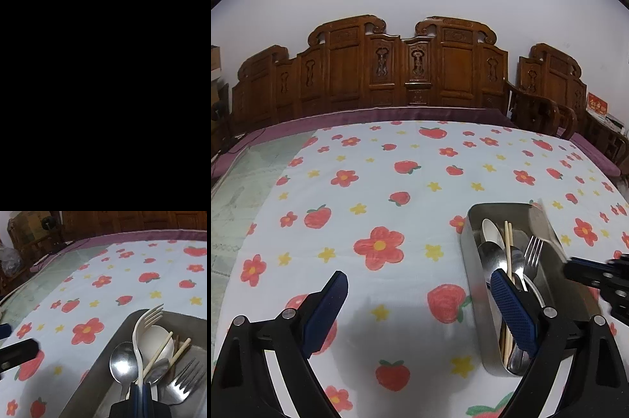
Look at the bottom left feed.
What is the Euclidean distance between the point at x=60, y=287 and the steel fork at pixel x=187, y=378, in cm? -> 47.4cm.
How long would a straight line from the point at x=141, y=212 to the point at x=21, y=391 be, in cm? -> 136.5cm.
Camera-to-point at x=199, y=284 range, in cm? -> 32.2cm.
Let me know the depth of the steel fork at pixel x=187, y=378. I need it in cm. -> 17.7cm.
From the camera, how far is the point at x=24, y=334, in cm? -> 42.5cm.
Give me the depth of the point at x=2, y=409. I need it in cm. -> 26.6cm.
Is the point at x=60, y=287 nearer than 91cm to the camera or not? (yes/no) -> Yes.
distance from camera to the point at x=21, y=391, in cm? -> 28.2cm.
